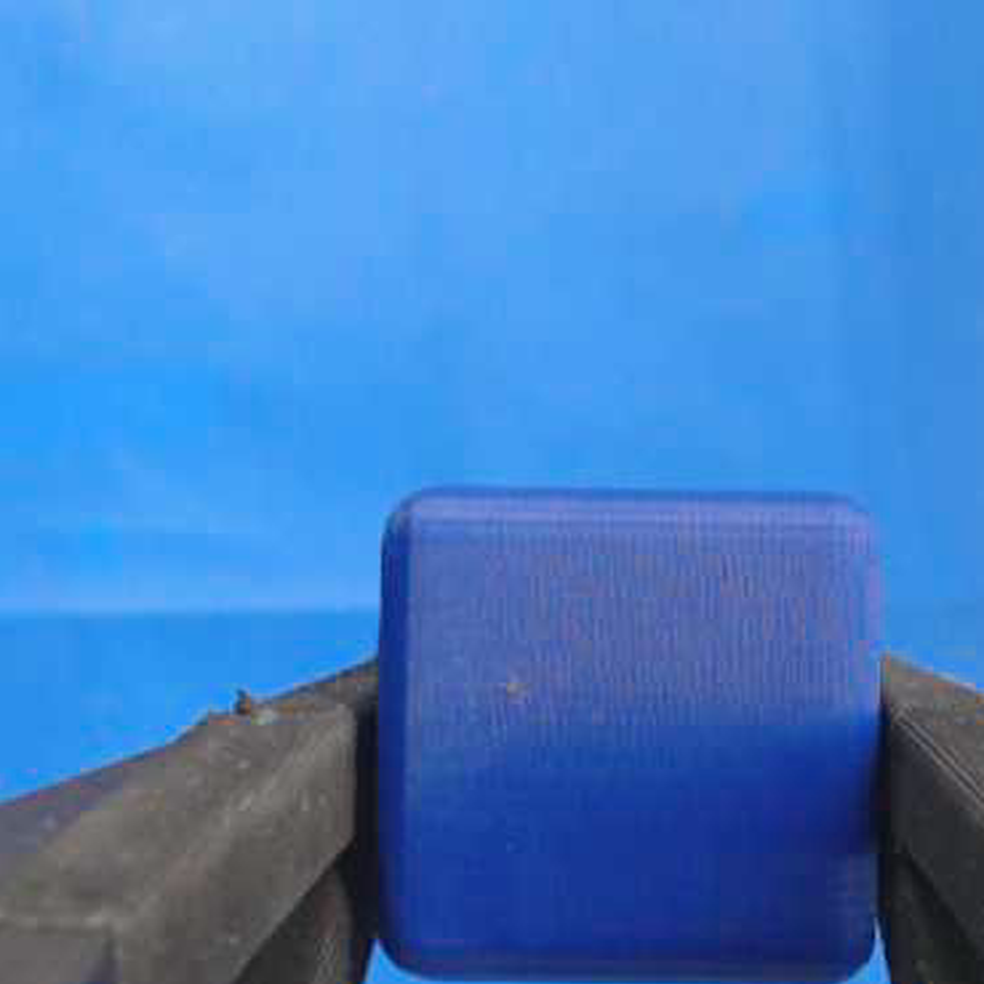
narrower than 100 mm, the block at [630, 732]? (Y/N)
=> Y
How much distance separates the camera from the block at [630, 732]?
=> Close to 14.4 cm.
